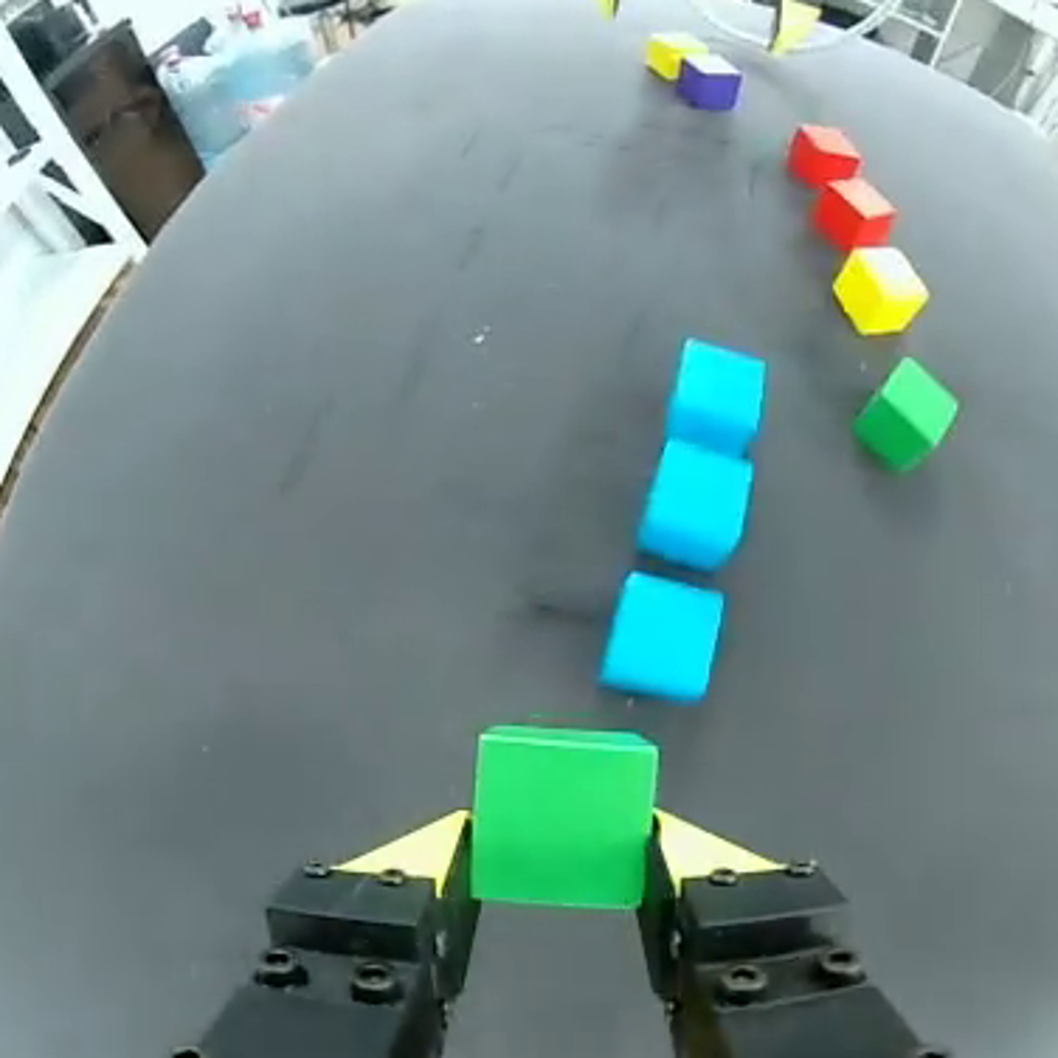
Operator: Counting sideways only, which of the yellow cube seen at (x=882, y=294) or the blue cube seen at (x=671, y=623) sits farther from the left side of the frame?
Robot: The yellow cube
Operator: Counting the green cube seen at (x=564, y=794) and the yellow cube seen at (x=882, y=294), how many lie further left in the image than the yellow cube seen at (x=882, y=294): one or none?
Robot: One
